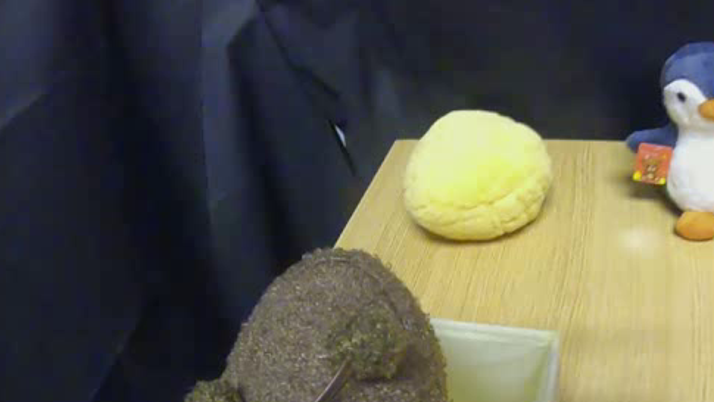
Quick one: the yellow bun-shaped soft toy narrower than 37 cm?
Yes

Does the yellow bun-shaped soft toy have to move left or right to be centred horizontally in the picture?
Left

